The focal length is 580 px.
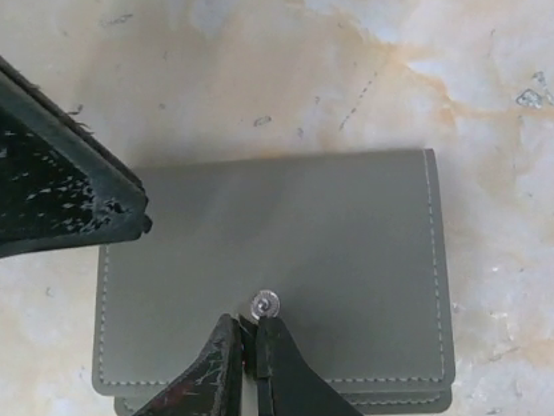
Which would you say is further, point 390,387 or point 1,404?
point 1,404

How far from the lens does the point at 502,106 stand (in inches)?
7.36

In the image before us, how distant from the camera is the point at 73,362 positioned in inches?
7.87

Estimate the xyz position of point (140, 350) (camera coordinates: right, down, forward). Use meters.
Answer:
(-0.041, 0.043, 0.171)

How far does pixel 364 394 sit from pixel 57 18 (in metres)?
0.16

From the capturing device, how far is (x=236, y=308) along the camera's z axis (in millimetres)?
171

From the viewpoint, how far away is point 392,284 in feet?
0.55

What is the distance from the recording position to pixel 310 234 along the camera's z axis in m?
0.17

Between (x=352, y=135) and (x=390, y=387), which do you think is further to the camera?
(x=352, y=135)

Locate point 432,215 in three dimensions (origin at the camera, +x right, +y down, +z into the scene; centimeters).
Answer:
(4.6, 0.2, 17.2)

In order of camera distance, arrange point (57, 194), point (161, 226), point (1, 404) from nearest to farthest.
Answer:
point (57, 194), point (161, 226), point (1, 404)

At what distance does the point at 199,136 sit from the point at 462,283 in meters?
0.10

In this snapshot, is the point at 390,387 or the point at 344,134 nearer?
the point at 390,387

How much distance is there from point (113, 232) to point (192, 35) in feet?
0.30

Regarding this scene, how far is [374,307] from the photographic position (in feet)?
0.54

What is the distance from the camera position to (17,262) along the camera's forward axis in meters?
0.20

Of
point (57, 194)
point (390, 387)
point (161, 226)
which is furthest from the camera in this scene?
point (161, 226)

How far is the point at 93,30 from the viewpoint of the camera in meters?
0.20

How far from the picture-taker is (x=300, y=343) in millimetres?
166

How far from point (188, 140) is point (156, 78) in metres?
0.02

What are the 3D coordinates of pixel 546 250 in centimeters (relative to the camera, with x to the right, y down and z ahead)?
(8.6, 1.3, 18.3)

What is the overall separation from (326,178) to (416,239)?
33 millimetres

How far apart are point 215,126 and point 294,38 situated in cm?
3.9
